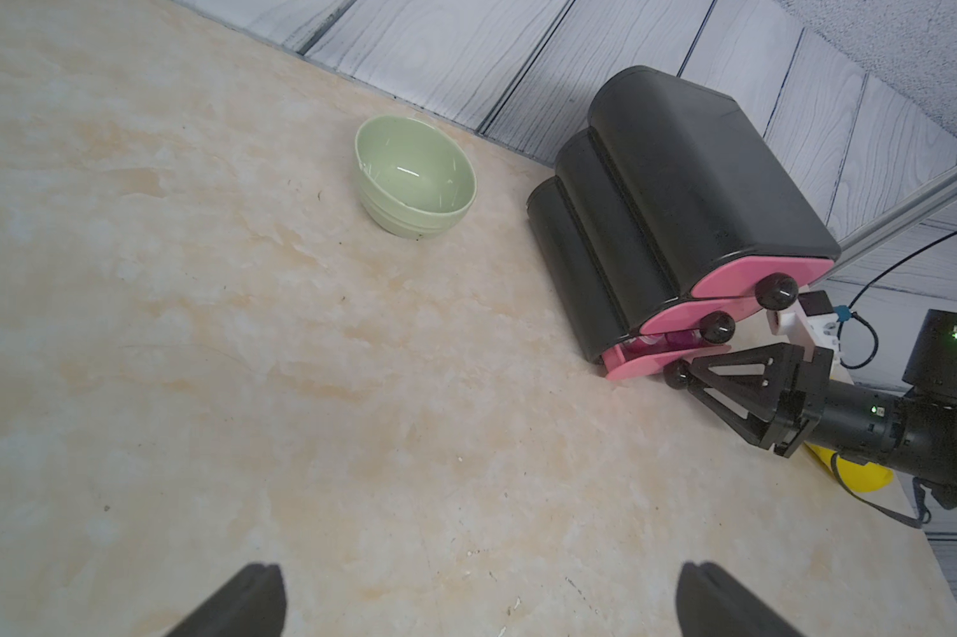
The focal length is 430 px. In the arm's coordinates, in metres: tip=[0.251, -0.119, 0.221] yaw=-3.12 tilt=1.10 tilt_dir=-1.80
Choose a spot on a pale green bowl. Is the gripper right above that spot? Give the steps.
Pale green bowl: pixel (417, 176)
Spot straight below the gripper: (315, 603)
Offset right in the image ≈ 0.030 m
Offset up in the image ≈ 0.331 m
Image right, in the arm's axes = (cos(yaw), sin(yaw)) = (cos(-3.12), sin(-3.12)) = (-1.000, -0.022)
Image up, in the arm's axes = (-sin(yaw), cos(yaw)) = (0.022, -1.000)
Move = offset right × image right + offset up × image up = 0.030 × (-1.000, -0.022) + 0.331 × (0.022, -1.000) = (-0.023, -0.332) m
Goal = tip + move = (0.251, -0.119) + (-0.023, -0.332) = (0.228, -0.451) m
Length of the move = √((-0.023)² + (-0.332)²) = 0.333 m
Lined up (within 0.02 m)? 0.333 ≥ 0.02, so no
